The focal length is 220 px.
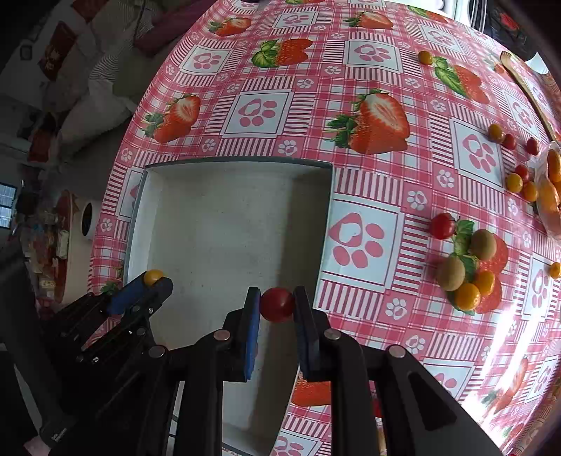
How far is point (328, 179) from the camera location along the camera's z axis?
161 millimetres

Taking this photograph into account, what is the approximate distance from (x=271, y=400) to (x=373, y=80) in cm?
35.4

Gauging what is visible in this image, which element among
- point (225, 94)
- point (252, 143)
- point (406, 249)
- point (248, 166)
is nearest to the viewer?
point (406, 249)

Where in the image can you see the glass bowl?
(550,196)

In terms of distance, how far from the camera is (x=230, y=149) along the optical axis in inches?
8.54

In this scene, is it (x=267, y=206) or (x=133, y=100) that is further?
(x=133, y=100)

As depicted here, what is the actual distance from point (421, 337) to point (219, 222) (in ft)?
0.711

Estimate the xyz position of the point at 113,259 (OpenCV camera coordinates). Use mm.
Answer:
(-217, 27, 230)

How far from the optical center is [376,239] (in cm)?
16.4

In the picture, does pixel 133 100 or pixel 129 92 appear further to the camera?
pixel 133 100

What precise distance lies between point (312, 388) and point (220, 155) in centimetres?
25.6

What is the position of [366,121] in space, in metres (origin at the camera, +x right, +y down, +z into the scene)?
(0.088, -0.114, 0.174)

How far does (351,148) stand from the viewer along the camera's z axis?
17.7cm

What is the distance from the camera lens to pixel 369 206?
16.7 cm

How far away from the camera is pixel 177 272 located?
215 mm

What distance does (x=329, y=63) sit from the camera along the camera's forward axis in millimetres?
194

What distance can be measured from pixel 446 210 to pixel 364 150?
9.3cm

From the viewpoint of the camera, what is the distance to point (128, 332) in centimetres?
11.2
